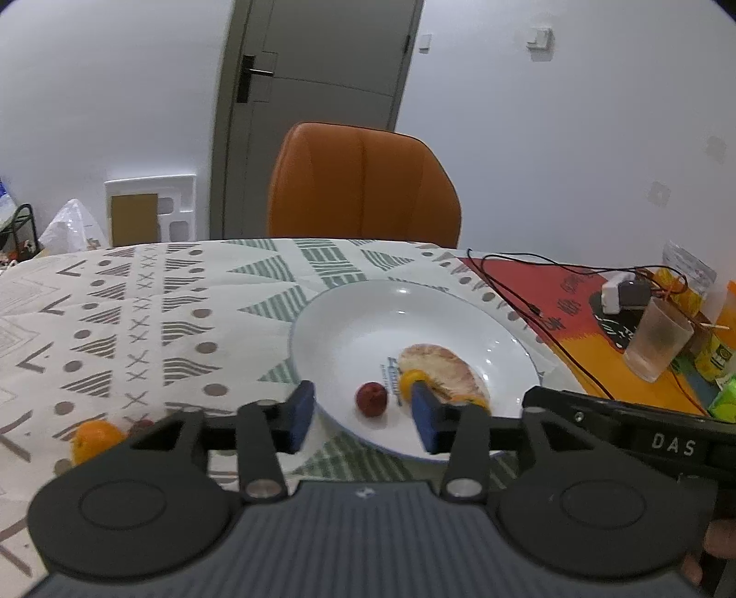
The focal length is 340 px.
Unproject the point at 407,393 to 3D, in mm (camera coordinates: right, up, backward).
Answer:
(32, -65, -253)

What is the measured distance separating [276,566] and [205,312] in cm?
29.4

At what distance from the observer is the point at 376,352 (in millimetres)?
301

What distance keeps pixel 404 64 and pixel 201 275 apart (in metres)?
1.629

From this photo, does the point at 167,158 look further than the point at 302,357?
Yes

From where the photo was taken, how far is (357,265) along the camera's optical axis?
0.440 m

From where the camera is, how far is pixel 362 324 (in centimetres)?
31.5

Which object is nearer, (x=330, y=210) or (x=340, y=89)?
(x=330, y=210)

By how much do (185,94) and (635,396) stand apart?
175.0 centimetres

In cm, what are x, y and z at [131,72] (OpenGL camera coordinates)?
(-101.9, 102.3, -95.7)

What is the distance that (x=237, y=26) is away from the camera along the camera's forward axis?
3.384ft

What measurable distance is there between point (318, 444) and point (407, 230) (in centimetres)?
66.7

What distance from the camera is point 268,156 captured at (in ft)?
4.783

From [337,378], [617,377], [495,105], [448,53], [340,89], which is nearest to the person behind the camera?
[337,378]

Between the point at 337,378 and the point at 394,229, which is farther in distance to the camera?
the point at 394,229

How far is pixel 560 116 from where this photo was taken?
0.768 metres

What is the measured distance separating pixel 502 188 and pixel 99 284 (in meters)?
1.132

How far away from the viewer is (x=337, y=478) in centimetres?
19.5

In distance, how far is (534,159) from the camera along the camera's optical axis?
899 mm

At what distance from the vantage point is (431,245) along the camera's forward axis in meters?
0.556

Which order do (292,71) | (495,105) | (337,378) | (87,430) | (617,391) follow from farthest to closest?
(292,71), (495,105), (617,391), (337,378), (87,430)

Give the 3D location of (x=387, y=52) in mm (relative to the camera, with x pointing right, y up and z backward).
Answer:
(109, 1255, -1340)

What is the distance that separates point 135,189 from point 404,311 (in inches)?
59.76
